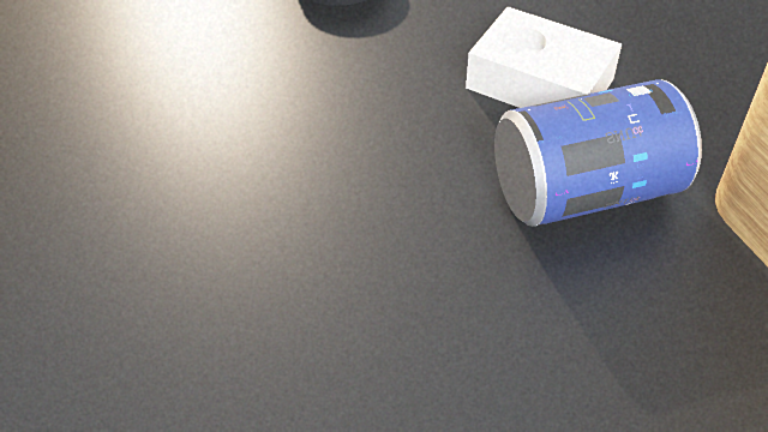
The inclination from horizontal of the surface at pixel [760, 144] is 90°.
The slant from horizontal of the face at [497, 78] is 90°.
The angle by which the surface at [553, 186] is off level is 65°.
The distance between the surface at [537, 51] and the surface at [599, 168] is 16.0 cm.
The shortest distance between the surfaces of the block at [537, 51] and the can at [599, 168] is 2.0 cm.
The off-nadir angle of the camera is 42°.
